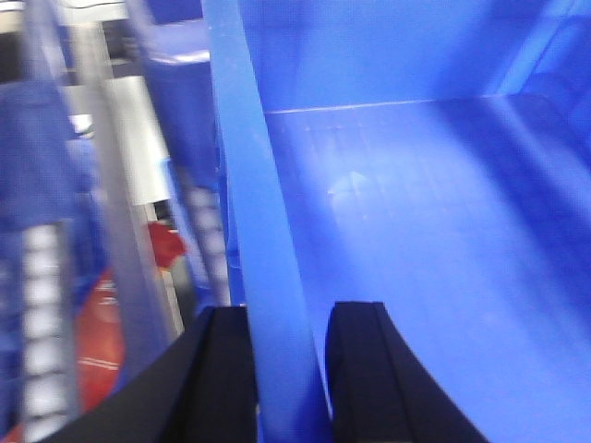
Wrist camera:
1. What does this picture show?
It shows a close view of a robot gripper's dark fingers at the wall of a smooth plastic container, with a blurry, cluttered background on the left.
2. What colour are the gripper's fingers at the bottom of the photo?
The gripper's fingers are black.
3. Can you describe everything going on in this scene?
A smooth plastic container with a thick rim fills the right side of the view, and its inside looks empty. The dark fingers of a gripper reach up from the bottom edge, on either side of the container's wall. To the left is a blurry background with metal bars, rows of pale round shapes and something red.
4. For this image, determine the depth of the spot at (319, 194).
The depth is 338 mm.
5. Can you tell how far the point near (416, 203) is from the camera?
I'd say 339 mm.
